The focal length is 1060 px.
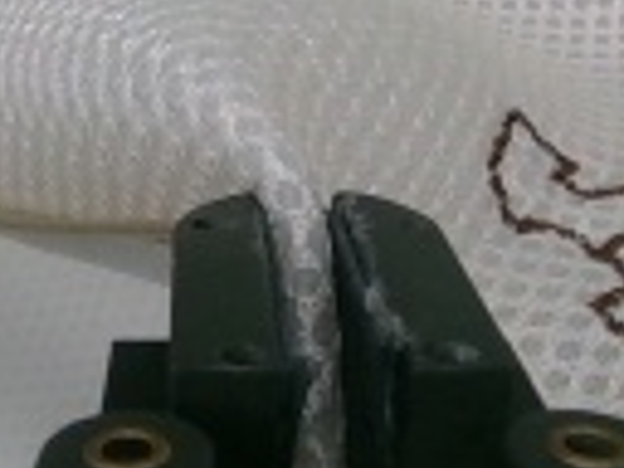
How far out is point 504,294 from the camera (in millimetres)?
165

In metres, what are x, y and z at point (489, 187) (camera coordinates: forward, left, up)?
(0.176, -0.029, 0.007)

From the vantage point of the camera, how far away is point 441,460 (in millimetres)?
80

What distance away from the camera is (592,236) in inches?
6.95

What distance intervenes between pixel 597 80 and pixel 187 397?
136 millimetres

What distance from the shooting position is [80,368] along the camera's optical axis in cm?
16.5

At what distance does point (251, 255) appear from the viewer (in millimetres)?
99

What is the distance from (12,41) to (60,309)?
0.04 metres

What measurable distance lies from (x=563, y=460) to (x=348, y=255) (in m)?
0.04

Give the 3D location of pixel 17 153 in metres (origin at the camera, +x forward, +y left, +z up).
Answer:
(0.161, 0.046, 0.012)

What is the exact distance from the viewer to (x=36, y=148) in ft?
0.52

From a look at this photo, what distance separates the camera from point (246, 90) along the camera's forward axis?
147mm

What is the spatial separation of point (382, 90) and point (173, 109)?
44mm

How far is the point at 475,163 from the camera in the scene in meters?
0.18

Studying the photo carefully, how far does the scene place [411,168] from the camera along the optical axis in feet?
0.55

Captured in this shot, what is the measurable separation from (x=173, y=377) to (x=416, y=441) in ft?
0.06

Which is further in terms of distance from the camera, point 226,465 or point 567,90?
point 567,90

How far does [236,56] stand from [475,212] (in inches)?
1.81

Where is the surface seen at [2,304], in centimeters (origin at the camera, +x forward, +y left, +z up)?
(17.3, 5.2, -1.2)

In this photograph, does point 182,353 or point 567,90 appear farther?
point 567,90
